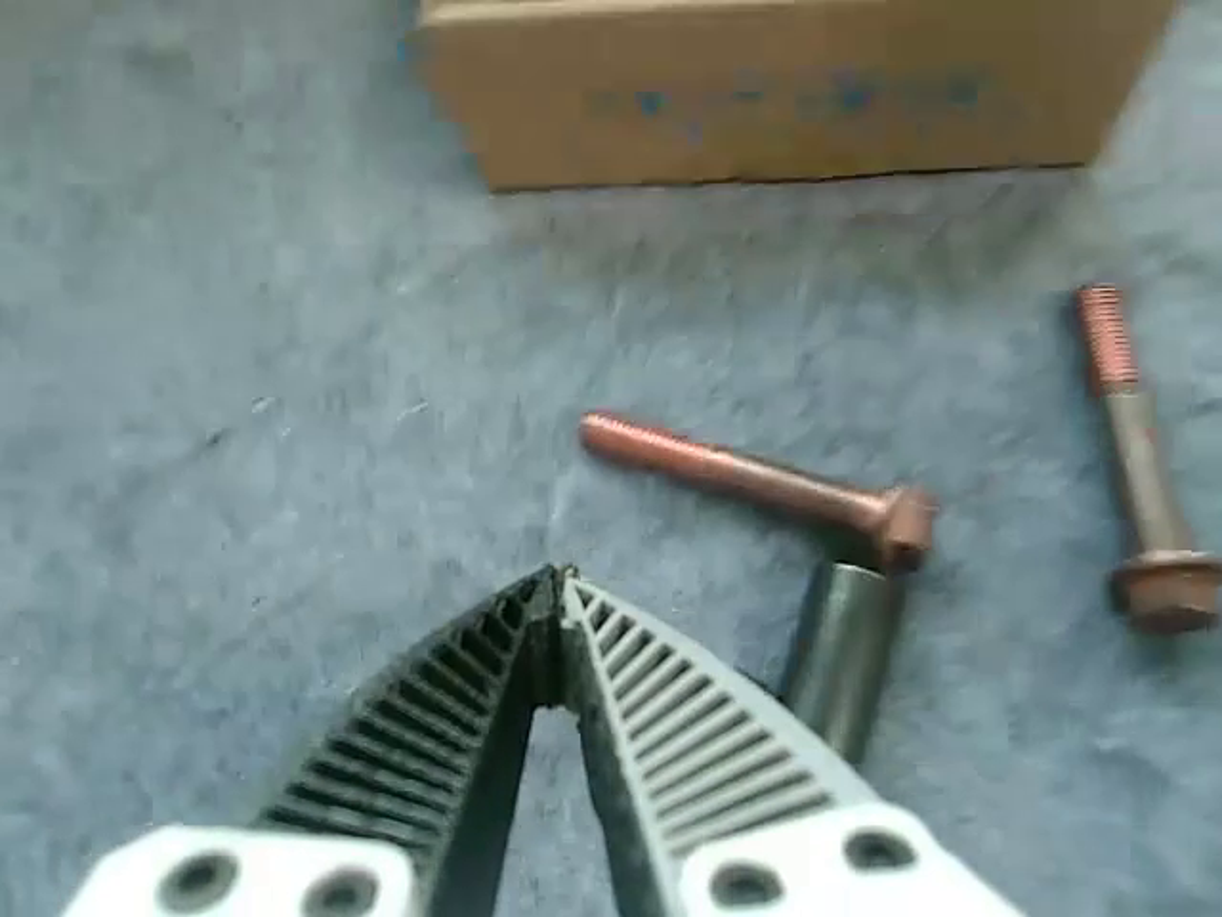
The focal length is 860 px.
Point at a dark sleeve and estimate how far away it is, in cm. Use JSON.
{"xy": [839, 650], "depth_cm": 15.0}
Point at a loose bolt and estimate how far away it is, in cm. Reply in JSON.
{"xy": [747, 478], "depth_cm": 17.2}
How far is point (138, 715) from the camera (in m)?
0.180
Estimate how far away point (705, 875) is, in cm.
7.3
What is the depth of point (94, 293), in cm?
23.5
